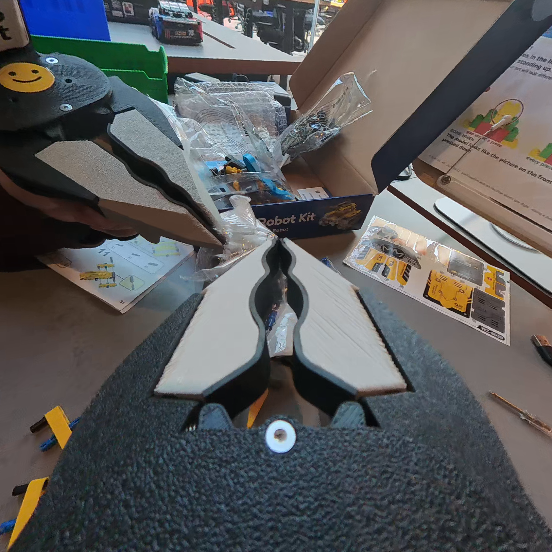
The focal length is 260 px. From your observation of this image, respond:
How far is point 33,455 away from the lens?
7.13 inches

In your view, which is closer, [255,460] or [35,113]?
[255,460]

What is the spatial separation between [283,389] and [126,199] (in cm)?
17.8

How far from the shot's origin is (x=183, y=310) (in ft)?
0.291

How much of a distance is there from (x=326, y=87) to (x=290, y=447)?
0.579 meters

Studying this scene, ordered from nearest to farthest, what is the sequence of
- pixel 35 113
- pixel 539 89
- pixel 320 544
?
pixel 320 544, pixel 35 113, pixel 539 89

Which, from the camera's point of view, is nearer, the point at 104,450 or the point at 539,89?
the point at 104,450

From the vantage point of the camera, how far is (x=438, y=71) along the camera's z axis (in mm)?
308

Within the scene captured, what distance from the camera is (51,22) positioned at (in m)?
0.572

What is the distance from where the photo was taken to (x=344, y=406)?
61 mm

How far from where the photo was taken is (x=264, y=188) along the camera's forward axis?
345 mm

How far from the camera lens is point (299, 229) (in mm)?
331

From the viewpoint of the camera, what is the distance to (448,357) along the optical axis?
9.99 inches

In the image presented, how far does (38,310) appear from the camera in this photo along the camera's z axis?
0.813 feet

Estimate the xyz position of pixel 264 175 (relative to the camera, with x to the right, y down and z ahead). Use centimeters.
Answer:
(-1.5, -13.6, 35.0)

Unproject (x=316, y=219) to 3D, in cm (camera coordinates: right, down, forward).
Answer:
(5.2, -7.1, 32.7)

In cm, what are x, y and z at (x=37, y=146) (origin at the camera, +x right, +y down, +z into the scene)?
(-12.4, -6.8, 13.8)

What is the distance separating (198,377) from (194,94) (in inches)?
20.20

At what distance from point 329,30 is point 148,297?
0.520 m

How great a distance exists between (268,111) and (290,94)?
118 millimetres

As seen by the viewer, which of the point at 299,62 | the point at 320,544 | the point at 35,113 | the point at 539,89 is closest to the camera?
the point at 320,544

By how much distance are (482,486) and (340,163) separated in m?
0.413

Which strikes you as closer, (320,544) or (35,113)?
(320,544)
